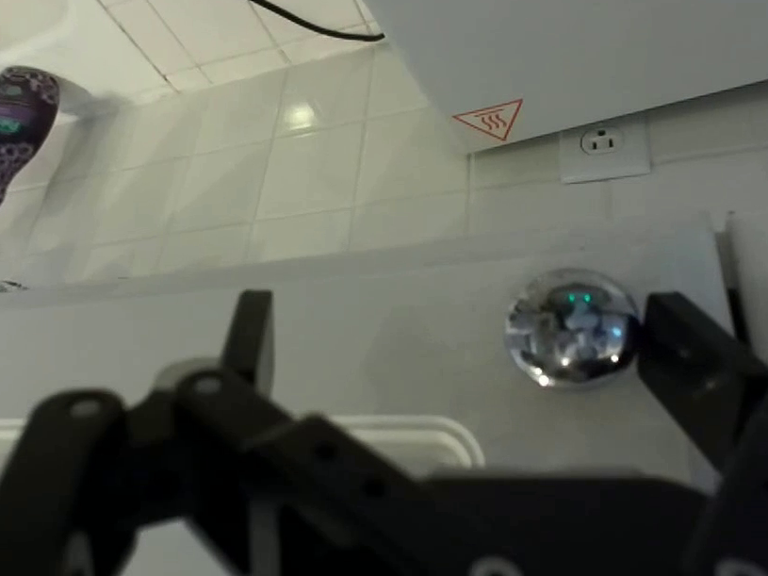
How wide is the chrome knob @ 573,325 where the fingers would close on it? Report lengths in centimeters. 3.1 cm.
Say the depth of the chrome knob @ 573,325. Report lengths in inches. 6.7 in.
